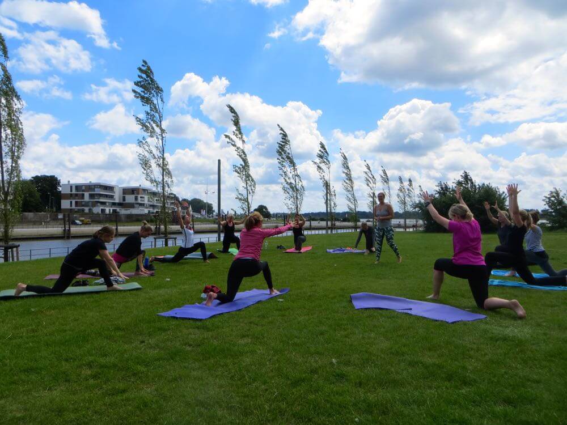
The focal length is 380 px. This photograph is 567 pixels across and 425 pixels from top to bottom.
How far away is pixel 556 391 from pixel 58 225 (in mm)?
79063

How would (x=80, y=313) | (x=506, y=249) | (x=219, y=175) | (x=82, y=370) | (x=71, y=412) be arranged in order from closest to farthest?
(x=71, y=412) < (x=82, y=370) < (x=80, y=313) < (x=506, y=249) < (x=219, y=175)

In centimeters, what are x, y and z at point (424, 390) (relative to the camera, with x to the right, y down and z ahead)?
(131, 165, 354)

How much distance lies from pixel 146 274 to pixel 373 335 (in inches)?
304

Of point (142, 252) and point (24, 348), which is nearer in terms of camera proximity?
point (24, 348)

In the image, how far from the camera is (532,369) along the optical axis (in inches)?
154

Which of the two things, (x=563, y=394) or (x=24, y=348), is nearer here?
(x=563, y=394)

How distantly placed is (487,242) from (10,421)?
23.1 meters

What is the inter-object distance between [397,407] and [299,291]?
15.7ft

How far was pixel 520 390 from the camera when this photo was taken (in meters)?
3.46

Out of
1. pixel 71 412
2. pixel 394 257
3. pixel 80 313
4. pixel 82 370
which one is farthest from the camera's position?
pixel 394 257

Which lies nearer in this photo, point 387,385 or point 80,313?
point 387,385

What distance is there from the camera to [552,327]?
5344mm

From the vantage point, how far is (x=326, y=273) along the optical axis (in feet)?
34.9

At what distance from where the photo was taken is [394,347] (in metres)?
4.57

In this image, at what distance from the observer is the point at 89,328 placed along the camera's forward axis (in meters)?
5.52

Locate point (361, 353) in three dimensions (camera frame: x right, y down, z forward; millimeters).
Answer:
(900, 1627, 4402)

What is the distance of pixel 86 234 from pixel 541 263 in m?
62.9

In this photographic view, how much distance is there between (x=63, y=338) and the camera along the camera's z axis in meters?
5.09

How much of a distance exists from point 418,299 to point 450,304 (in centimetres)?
60

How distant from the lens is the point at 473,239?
6.33 metres

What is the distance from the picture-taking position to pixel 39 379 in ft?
12.7

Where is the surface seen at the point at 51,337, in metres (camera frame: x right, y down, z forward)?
(-3.11, 1.68, 5.12)
